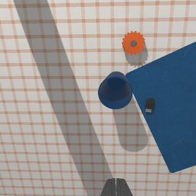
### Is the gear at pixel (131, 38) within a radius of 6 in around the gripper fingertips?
No.

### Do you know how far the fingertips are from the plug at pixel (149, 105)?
Estimated at 39.2 cm.

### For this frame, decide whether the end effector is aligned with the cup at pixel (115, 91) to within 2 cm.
No.

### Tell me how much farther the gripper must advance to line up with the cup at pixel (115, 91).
37.5 cm.

